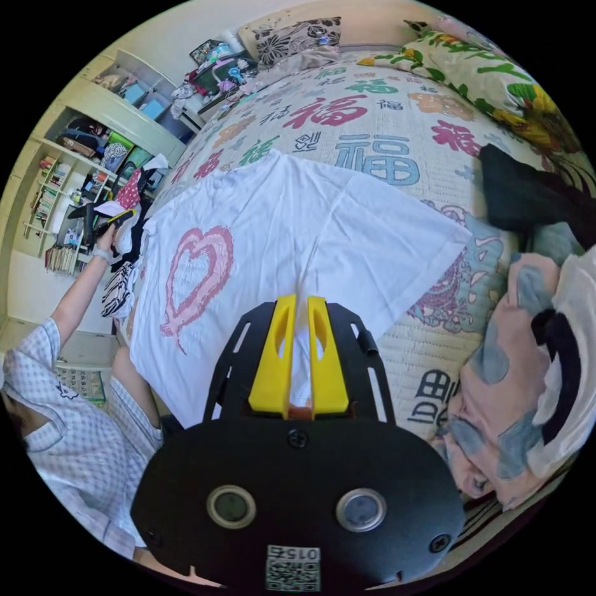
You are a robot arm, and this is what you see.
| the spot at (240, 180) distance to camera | 29.8 cm |
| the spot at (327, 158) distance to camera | 23.5 cm |
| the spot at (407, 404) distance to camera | 14.6 cm |
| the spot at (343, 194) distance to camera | 21.3 cm |
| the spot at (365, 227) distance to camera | 19.5 cm |
